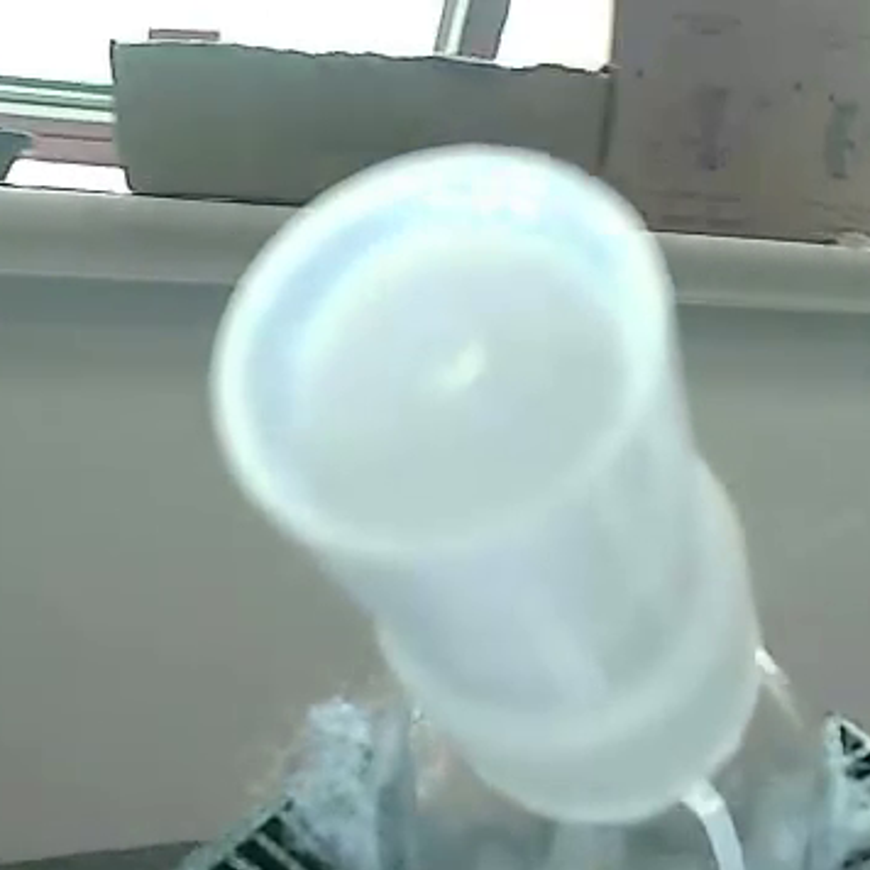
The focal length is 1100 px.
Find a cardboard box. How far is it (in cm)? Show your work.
Location: (245, 123)
Edges: (116, 116), (602, 145)
Size in the image = √((602 - 116)² + (145 - 116)²) = 487 px
Physical size ≈ 18.0 cm
Depth = focal length × physical size / size in the image = 1100 × 18.0 / 487 = 40.7 cm
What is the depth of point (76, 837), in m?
0.47
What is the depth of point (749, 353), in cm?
51.8
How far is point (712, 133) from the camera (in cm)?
52.7
